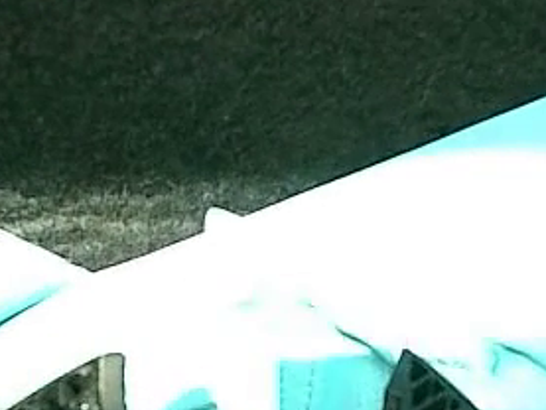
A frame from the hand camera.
distance camera to the point at <135, 269> ... 6.7 inches
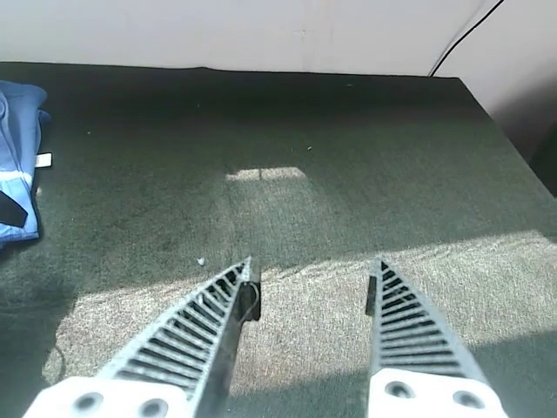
distance camera to the point at <358, 75> ... 23.1 inches
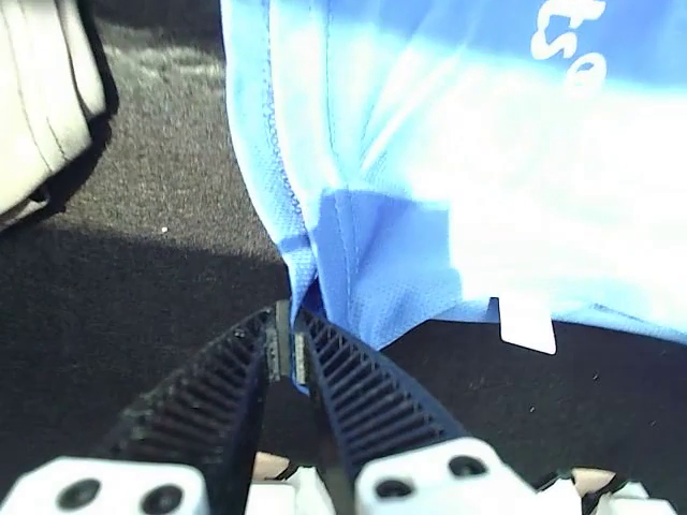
distance camera to the point at <201, 324> ... 8.8 inches
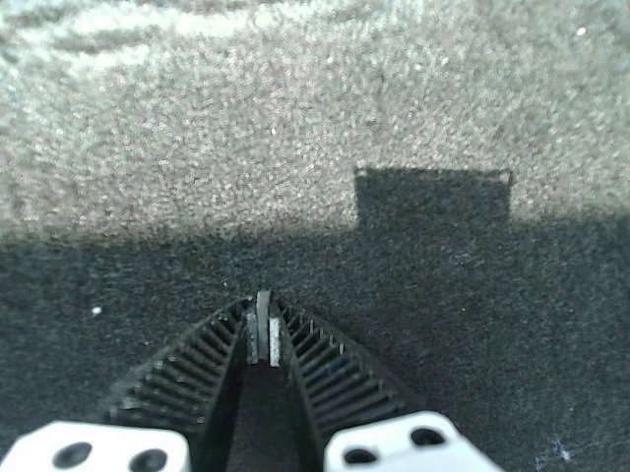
distance camera to the point at <273, 406> ... 5.6 inches
